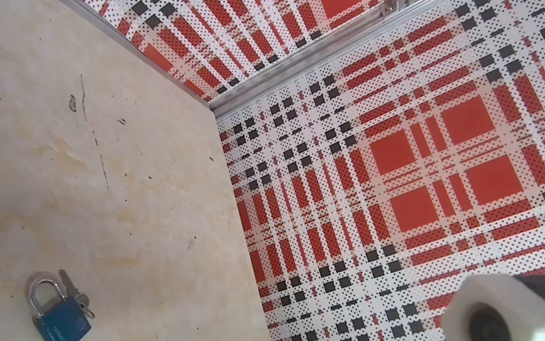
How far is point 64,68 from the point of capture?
42.4 centimetres

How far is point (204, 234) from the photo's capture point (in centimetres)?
56.7

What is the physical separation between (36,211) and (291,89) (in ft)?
1.954

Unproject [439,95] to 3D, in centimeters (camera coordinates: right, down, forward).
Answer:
(32.4, -13.1, 68.7)

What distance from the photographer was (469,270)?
1.974 feet

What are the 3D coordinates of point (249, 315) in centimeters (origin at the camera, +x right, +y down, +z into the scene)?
(-4.1, 25.0, 60.0)

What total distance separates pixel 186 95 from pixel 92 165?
0.331m

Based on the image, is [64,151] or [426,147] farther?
[426,147]

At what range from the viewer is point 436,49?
708 millimetres

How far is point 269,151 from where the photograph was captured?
2.621 feet

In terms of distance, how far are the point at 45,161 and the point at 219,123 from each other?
532 mm

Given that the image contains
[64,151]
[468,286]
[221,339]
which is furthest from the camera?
[221,339]

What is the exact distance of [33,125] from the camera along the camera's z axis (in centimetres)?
35.2

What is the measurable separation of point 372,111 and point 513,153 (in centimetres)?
26.1

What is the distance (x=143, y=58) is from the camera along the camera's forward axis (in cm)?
63.9

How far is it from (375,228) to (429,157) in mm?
164

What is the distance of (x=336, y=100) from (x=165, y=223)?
17.90 inches

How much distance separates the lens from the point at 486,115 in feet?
2.131

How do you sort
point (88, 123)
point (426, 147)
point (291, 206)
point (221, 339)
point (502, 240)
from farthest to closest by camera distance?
point (291, 206), point (426, 147), point (502, 240), point (221, 339), point (88, 123)

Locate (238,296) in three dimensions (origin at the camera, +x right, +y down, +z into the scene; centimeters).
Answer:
(-6.0, 21.4, 59.3)

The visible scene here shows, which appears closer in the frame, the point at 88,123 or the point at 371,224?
the point at 88,123

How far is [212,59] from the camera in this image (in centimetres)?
73.2
